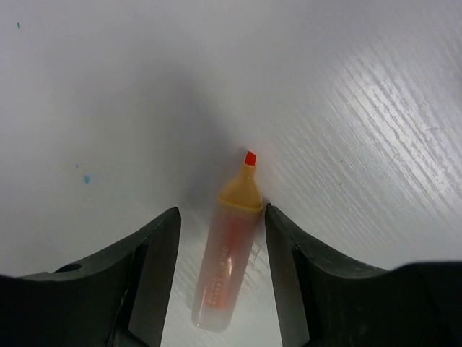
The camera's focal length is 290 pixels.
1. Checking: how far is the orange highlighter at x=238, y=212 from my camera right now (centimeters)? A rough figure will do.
14 centimeters
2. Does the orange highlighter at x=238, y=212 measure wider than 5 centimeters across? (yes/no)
no
